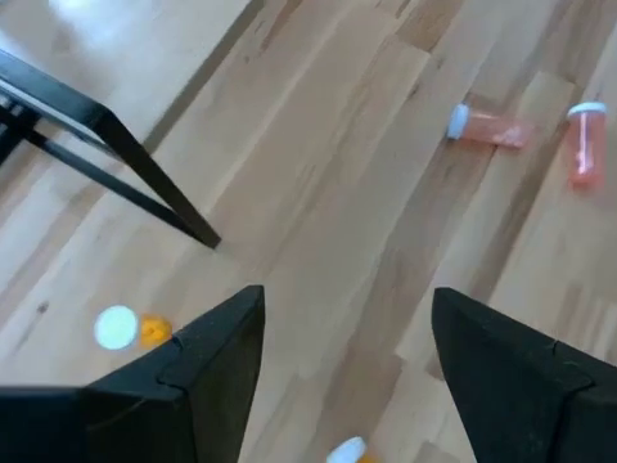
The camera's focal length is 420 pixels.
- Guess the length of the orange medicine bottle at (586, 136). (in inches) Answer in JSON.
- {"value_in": 2.6}
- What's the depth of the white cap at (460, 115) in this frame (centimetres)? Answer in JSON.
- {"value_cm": 33.2}
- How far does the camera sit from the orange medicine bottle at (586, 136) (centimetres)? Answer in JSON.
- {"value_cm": 32.8}
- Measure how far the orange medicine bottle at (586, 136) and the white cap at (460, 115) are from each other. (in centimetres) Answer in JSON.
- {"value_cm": 10.1}
